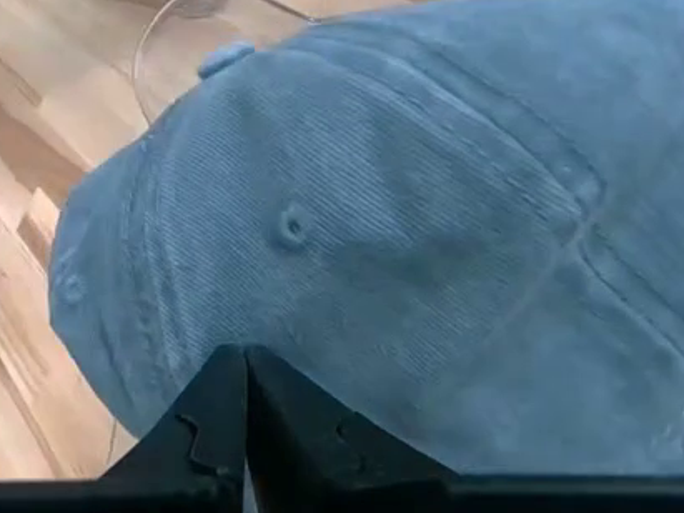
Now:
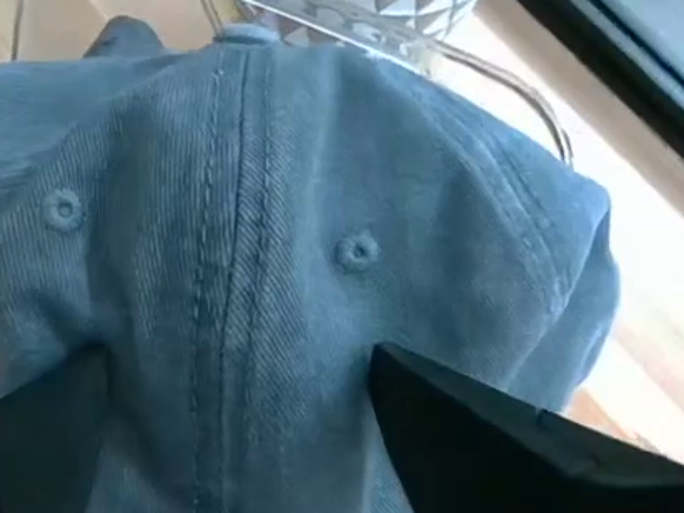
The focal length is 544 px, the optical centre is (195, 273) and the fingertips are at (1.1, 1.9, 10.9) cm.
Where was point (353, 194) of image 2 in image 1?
[274, 171]
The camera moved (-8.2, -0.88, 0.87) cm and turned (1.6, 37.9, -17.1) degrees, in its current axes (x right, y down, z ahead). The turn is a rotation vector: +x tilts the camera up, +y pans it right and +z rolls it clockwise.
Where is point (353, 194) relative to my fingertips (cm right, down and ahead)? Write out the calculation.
Same point in image 1: (274, 171)
Lens distortion: small
Without the rotation = (274, 171) rotated by (-1.6, -37.9, 17.1) degrees = (-77, 148)
Parallax in x = -77 - 353 = -430 px
Pixels from centre = -77 - 195 = -272 px
Depth = (focal length * move right - pixels from centre * move ahead) / parallax = (544 * (-8.2) - (-272) * 0.87) / (-430) = (-4460.8 - (-236.64)) / (-430) = -4224.16 / (-430) = 9.8 cm
Right of the camera = (x - centre x) * depth / focal length = (353 - 195) * 9.8 / 544 = 2.8 cm
Down from the camera = (y - centre y) * depth / focal length = (194 - 273) * 9.8 / 544 = -1.4 cm
From the fingertips = (right, down, depth) - fingertips = (2.8, -1.4, 9.8) - (1.1, 1.9, 10.9) = (1.7, -3.3, -1.1) cm
If I closed now, would that point be between the fingertips? no
